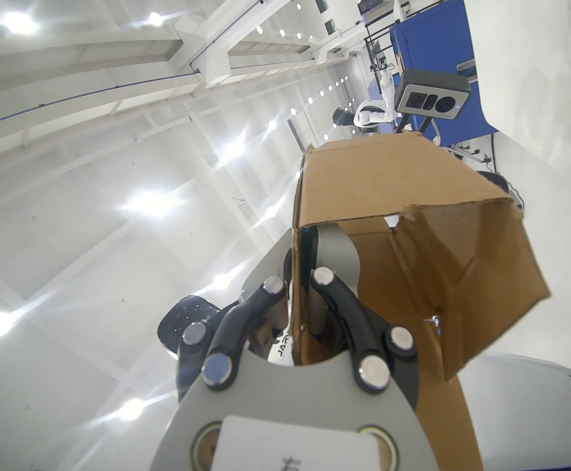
Find the distance between the spot at (x=220, y=200) and the spot at (x=231, y=193). (Unit: feet) Just the number.
1
Given the spot at (x=366, y=451) and the spot at (x=66, y=383), return the one closer to the camera.
spot at (x=366, y=451)
Which one is deeper in the image, the spot at (x=220, y=200) or the spot at (x=309, y=192)?
spot at (x=220, y=200)
how far away is the spot at (x=231, y=193) from the camera in this shot
(Unit: feet) Just the number.
15
Can you tell me which is farther away, the spot at (x=101, y=210) or the spot at (x=490, y=198)?
spot at (x=101, y=210)
